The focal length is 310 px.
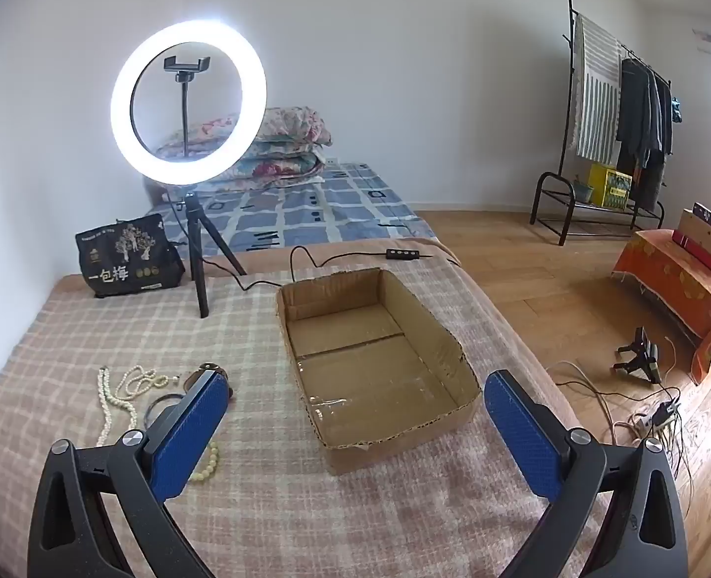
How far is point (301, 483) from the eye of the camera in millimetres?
247

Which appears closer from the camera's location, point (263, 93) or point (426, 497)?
point (426, 497)

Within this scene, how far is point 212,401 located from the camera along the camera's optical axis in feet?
0.295

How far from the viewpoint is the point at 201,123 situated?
961 millimetres

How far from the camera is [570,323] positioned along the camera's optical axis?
917mm

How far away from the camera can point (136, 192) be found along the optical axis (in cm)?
91.4

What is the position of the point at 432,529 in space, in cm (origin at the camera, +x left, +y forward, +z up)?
(-6.9, 20.4, -21.5)

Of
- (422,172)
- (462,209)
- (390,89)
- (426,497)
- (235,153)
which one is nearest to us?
(426,497)

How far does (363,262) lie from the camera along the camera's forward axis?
59.8 cm

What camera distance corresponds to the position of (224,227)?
80.4cm

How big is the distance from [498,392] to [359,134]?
5.454ft

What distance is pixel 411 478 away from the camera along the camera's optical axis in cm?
25.1

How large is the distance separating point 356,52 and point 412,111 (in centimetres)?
45.7

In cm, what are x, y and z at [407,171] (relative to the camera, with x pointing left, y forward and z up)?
(-30.0, 166.3, 68.0)

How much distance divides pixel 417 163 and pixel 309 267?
4.375 feet

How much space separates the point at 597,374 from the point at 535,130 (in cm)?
162.5

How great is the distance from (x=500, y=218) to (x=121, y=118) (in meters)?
1.969

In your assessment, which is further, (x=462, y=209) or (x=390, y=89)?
(x=462, y=209)

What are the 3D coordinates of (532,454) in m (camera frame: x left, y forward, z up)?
(-0.048, 0.064, -0.046)

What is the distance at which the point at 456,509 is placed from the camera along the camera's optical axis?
0.218 m

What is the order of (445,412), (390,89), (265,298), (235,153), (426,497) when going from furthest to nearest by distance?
(390,89) > (265,298) > (235,153) > (445,412) > (426,497)

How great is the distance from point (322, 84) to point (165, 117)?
0.809 m
